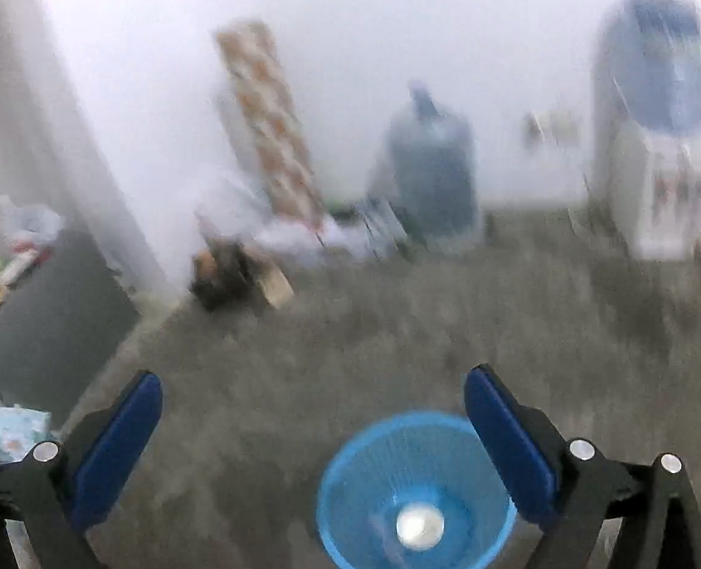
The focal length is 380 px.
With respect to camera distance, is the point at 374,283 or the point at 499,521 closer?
the point at 499,521

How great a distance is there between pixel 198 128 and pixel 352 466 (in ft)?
4.211

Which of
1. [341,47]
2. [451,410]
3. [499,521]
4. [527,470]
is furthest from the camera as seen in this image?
[341,47]

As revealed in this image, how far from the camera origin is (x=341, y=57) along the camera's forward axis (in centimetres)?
106.0

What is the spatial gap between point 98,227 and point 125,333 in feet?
1.351

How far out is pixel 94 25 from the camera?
76.0 centimetres

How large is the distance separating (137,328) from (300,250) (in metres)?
0.659

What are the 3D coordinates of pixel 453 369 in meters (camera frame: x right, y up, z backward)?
(0.230, -0.189, -0.804)

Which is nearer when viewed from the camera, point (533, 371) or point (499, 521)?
point (499, 521)

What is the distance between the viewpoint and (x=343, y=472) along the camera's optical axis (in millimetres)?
461

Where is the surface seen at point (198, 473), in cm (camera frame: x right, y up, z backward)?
(-32.5, -42.5, -71.0)

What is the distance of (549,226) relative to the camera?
1113 mm

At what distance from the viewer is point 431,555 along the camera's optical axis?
469 millimetres

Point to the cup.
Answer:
(420, 526)

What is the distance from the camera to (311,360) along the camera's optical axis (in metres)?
0.922

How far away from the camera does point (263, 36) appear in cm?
97.0

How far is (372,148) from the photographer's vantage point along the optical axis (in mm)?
1253

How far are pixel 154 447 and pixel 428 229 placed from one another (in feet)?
3.280
